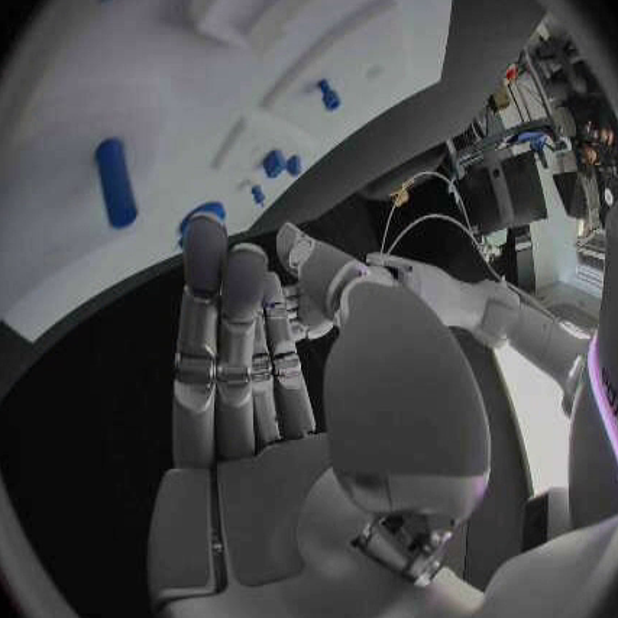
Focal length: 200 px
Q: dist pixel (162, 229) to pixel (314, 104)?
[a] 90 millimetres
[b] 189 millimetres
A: [b]
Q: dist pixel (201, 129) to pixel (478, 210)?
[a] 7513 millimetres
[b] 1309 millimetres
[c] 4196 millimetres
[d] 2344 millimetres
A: [b]
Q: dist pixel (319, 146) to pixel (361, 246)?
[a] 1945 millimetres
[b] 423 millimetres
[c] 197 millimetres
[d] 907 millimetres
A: [a]
